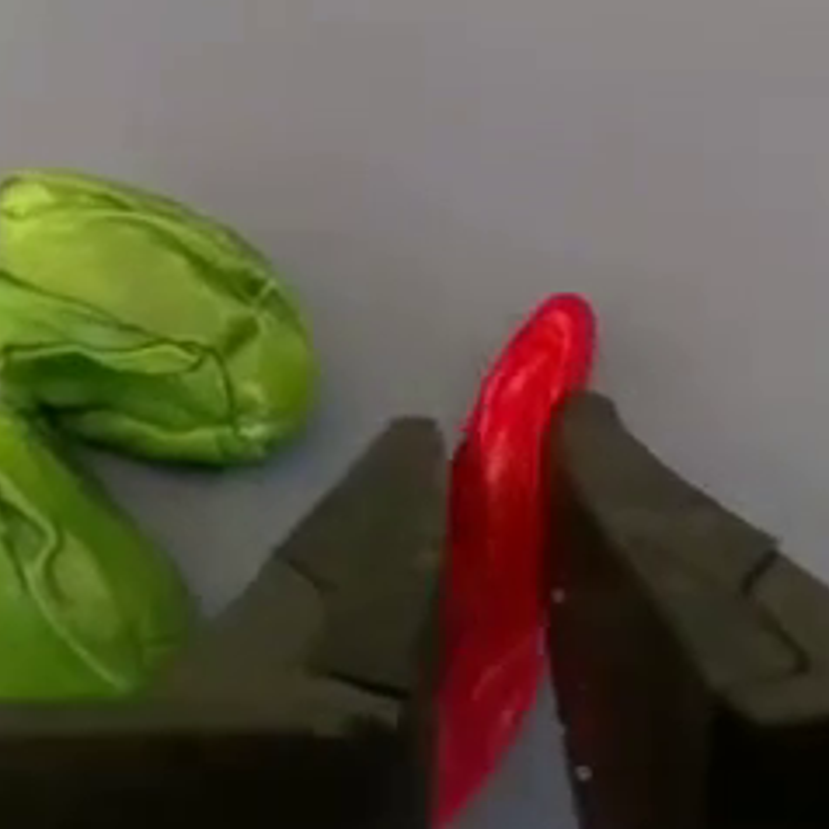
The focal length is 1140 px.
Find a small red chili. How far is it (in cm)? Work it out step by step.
Location: (517, 405)
Edge pixels: (458, 817), (540, 301)
Apparent span = √((540 − 458)² + (817 − 301)²) = 522 px
Actual span ≈ 4.5 cm
Distance from the camera = focal length × actual span ÷ apparent span = 1140 × 4.5 ÷ 522 = 9.8 cm
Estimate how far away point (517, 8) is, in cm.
11.8
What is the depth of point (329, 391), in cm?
10.9
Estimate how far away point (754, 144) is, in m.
0.109
